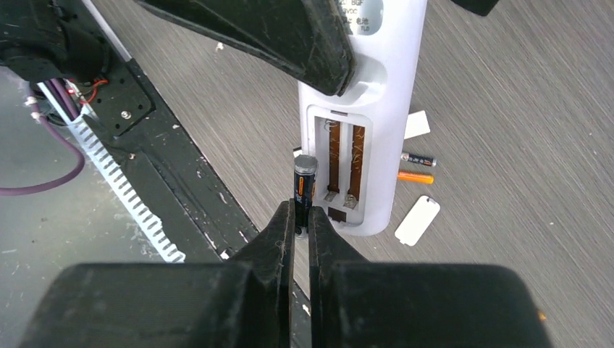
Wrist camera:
- deeper object, the spot at column 353, row 183 vs the spot at column 240, row 112: the spot at column 240, row 112
- distance from the spot at column 390, row 160 to the spot at column 482, row 220: 29.9 centimetres
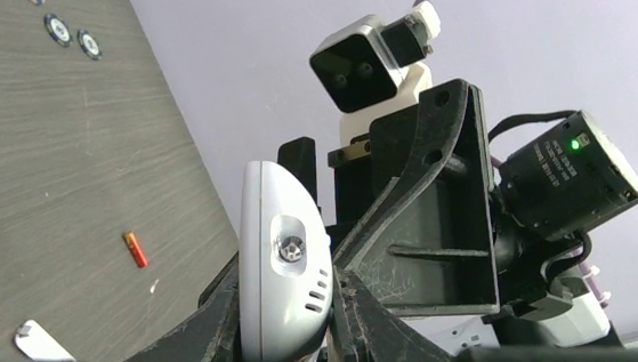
- deeper object, the spot at column 497, row 114 vs the spot at column 597, row 138: the spot at column 497, row 114
- distance from the spot at column 597, row 138 to the spot at column 562, row 13: 59.1 centimetres
